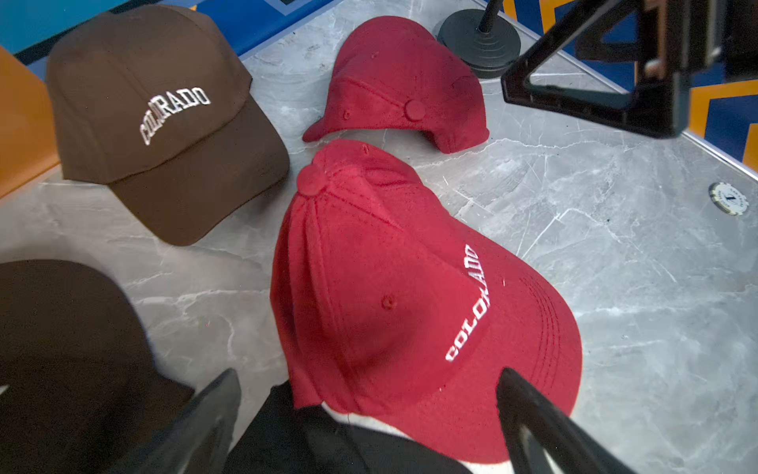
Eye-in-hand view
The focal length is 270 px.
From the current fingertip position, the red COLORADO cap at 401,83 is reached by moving 2 cm to the right, 9 cm up and 17 cm forward.
